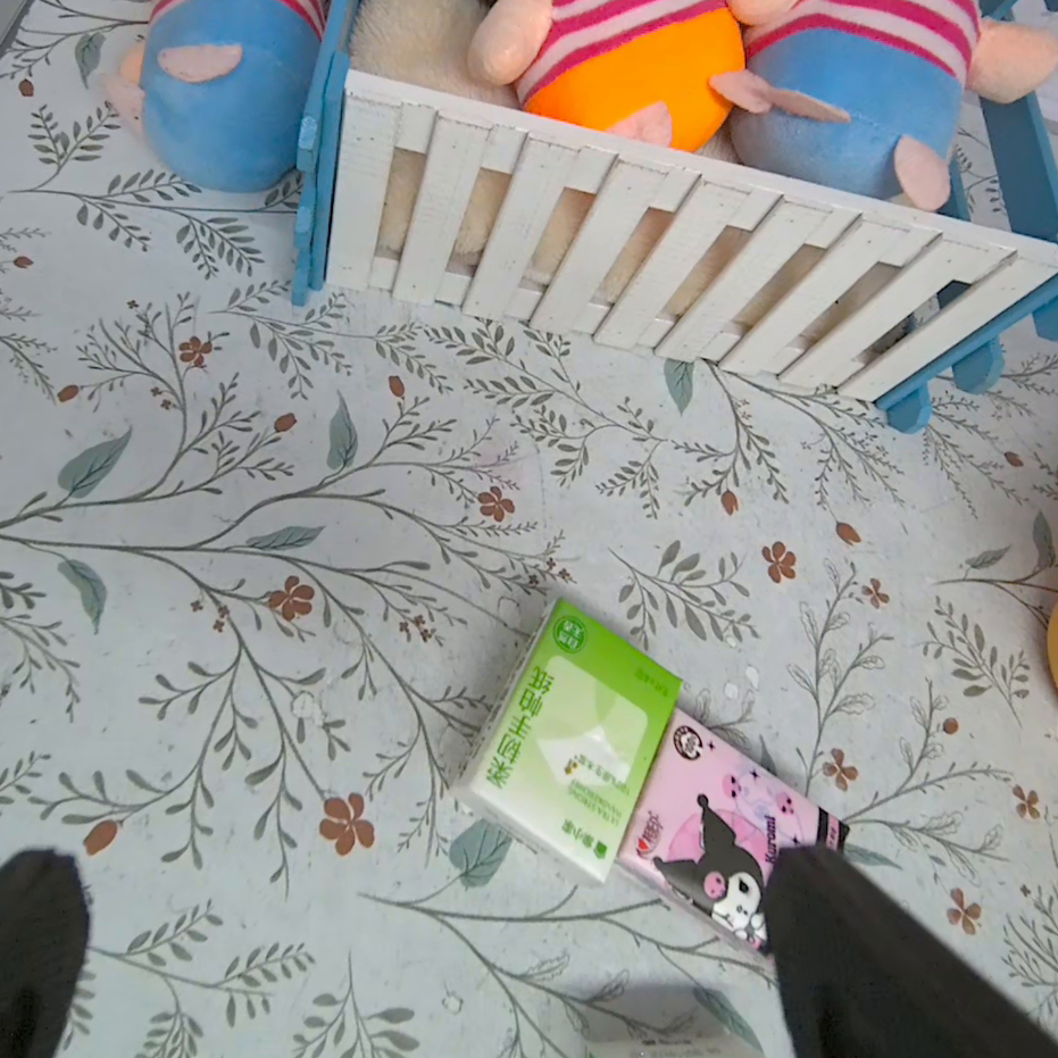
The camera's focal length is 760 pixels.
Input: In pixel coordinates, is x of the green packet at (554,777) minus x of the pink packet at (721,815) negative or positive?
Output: negative
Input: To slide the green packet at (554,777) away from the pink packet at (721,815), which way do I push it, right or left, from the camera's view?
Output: left
